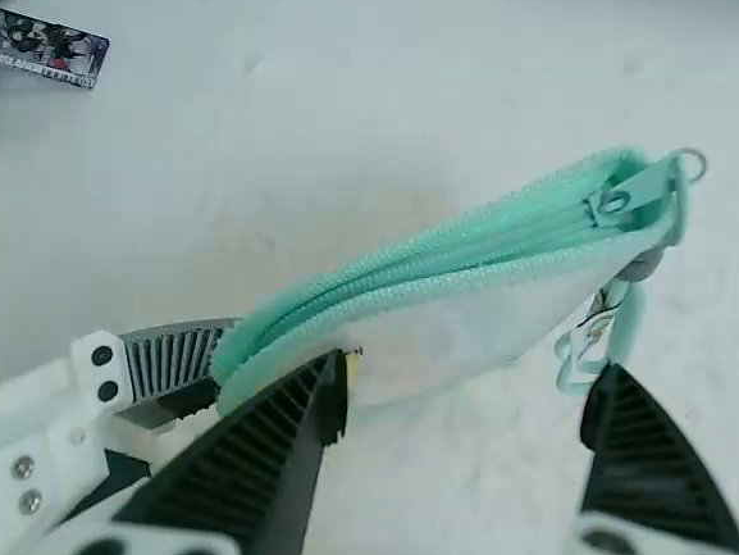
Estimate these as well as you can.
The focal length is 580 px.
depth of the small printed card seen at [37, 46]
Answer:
Approx. 47.2 cm
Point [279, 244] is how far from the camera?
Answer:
Approx. 39.2 cm
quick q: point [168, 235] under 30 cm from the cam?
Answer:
No
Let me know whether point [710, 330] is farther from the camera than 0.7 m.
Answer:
No
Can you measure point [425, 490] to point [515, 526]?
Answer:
Approx. 5.0 cm
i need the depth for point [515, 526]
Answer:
Approx. 30.3 cm
